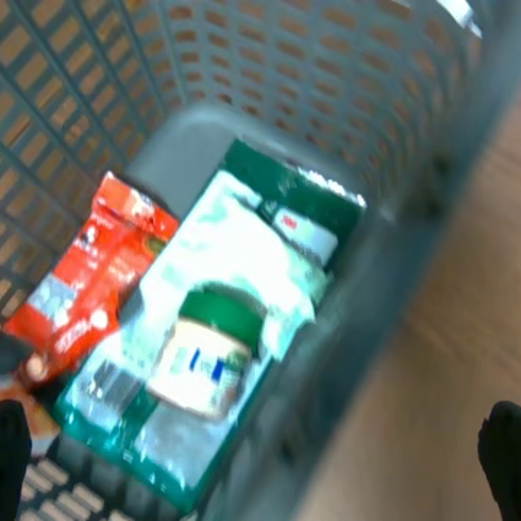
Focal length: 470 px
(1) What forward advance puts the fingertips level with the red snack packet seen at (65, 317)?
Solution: ~26.0 cm
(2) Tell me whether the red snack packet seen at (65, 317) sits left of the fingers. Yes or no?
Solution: yes
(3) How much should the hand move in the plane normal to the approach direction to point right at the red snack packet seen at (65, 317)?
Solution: left: 15.4 cm, down: 14.3 cm
